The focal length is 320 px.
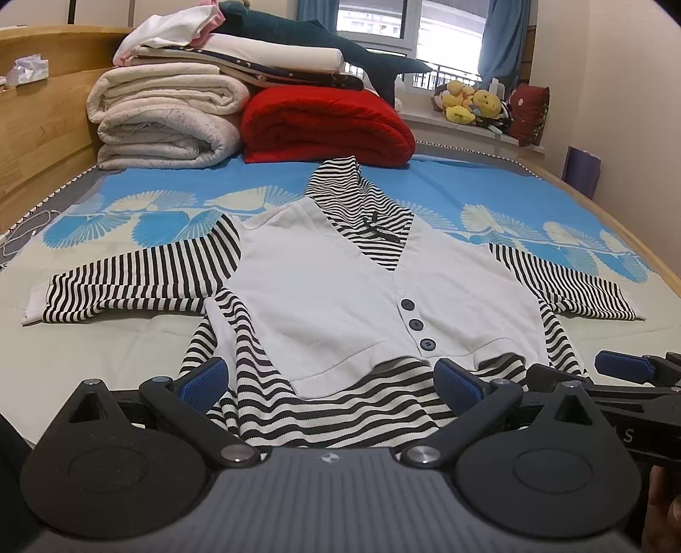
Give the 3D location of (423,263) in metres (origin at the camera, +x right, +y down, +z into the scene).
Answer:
(0.157, -0.037, 0.540)

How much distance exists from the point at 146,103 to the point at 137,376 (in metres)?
0.939

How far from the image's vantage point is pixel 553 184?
1210mm

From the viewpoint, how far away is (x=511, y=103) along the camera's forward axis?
142.9 centimetres

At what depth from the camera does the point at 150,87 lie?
78.8 cm

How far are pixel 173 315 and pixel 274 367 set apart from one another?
0.549 feet

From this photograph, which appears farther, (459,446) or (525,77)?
(525,77)

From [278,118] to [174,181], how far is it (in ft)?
1.202

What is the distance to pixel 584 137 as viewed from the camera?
1.134 metres

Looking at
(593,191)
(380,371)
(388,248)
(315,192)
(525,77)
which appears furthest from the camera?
(525,77)

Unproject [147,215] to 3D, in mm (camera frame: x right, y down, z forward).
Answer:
(-423, -157, 623)

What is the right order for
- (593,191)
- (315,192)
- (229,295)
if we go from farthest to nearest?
(593,191)
(315,192)
(229,295)

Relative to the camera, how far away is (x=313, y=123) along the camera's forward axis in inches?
35.08

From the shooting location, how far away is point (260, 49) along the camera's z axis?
0.835m

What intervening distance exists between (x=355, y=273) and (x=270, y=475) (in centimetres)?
44.6

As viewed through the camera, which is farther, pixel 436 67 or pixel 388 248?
pixel 436 67

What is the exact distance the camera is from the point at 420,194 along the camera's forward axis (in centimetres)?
84.5

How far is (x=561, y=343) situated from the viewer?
1.166 ft

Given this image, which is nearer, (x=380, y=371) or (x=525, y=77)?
(x=380, y=371)

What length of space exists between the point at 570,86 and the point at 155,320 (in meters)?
2.006

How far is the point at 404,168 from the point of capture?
1.039 metres

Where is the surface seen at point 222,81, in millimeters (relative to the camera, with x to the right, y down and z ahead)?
(-358, -658, 828)

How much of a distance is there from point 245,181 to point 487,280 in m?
0.650
